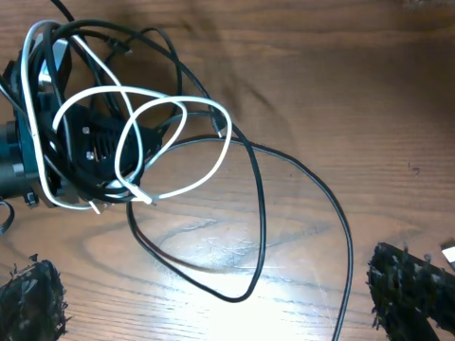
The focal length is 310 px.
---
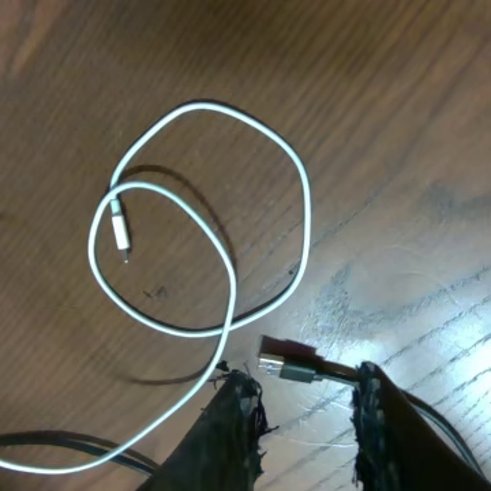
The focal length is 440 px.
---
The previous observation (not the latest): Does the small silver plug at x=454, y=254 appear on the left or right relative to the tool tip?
The answer is right.
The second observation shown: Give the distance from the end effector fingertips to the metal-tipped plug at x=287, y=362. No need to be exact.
Something like 0.14 metres.
